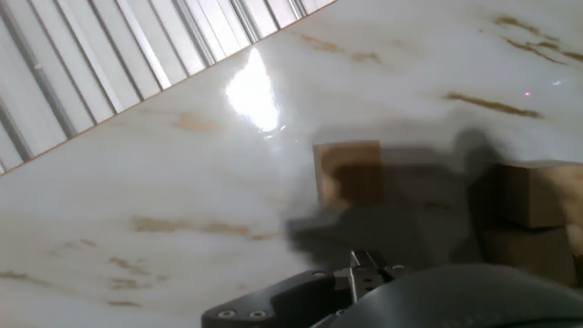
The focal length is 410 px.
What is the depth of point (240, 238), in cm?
37.1
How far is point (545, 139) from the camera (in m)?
0.373
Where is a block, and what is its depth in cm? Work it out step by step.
Position in the image: (349, 164)
Edges: (346, 143), (352, 206)
Size in pixels = √((352 - 346)² + (206 - 143)²) = 63 px
Physical size ≈ 5.0 cm
Depth = focal length · physical size / size in pixels = 410 · 5.0 / 63 = 32.5 cm
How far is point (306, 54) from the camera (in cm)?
36.2
